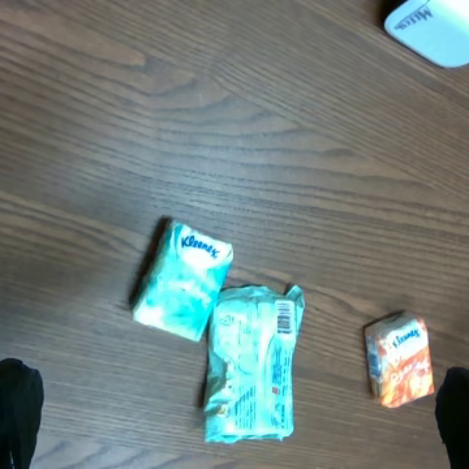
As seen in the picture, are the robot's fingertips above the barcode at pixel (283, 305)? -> No.
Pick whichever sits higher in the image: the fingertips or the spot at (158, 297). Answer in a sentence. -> In the image, the spot at (158, 297) appears higher than the fingertips.
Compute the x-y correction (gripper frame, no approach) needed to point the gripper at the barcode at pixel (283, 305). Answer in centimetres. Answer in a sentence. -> You'd move 3.8 centimeters to the right and 12.3 centimeters down.
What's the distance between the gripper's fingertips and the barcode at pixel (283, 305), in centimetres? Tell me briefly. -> Close to 23.9 centimeters.
